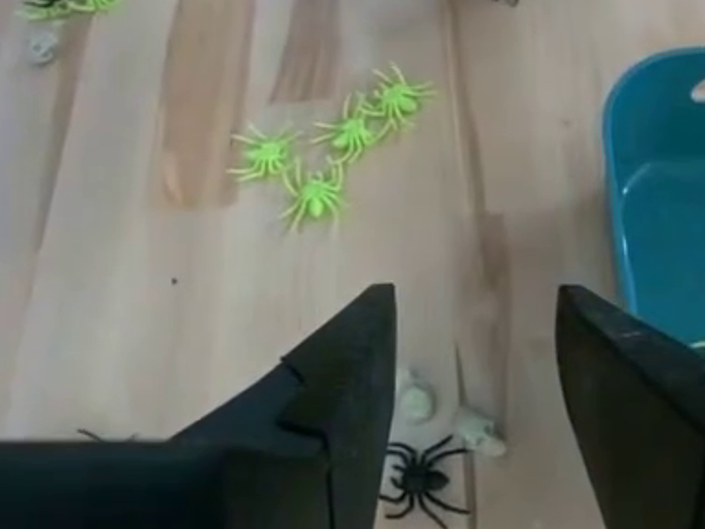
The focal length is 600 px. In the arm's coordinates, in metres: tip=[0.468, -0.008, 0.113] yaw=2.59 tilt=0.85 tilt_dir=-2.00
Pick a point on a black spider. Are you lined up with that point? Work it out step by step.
Black spider: at (424, 478)
Where the gripper would land if it went straight down: (508, 418)
Offset right in the picture ≈ -0.028 m
Offset up in the picture ≈ -0.019 m
Picture right, in the arm's axes = (cos(yaw), sin(yaw)) = (cos(2.59), sin(2.59)) = (-0.852, 0.524)
Picture up, in the arm's axes = (-sin(yaw), cos(yaw)) = (-0.524, -0.852)
Move = offset right × picture right + offset up × picture up = -0.028 × (-0.852, 0.524) + (-0.019) × (-0.524, -0.852) = (0.034, 0.002) m
Goal = tip + move = (0.468, -0.008) + (0.034, 0.002) = (0.502, -0.006) m
Distance to move = √(0.034² + 0.002²) = 0.034 m
Lined up (within 0.02 m)? 0.034 ≥ 0.02, so no
